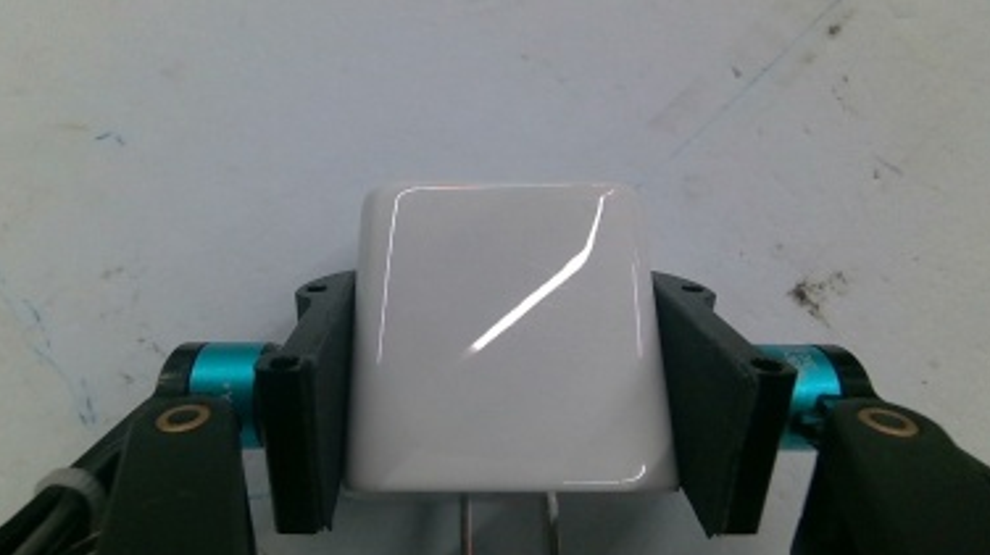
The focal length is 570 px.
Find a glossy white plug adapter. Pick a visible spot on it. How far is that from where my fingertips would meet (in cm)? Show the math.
Where the fingertips would meet: at (496, 348), depth: about 11.4 cm
Glossy white plug adapter: at (512, 403), depth: about 7.3 cm
Ahead = object depth - fingertip depth = 7.3 - 11.4 = -4.1 cm
Right of the fingertips: about -0.1 cm
Down from the fingertips: about 0.4 cm
Distance = sqrt(ahead^2 + right^2 + down^2) = sqrt((-4.1)^2 + (-0.1)^2 + 0.4^2) = 4.1 cm
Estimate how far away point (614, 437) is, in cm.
7.4
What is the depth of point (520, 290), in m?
0.078
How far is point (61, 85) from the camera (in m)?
0.136
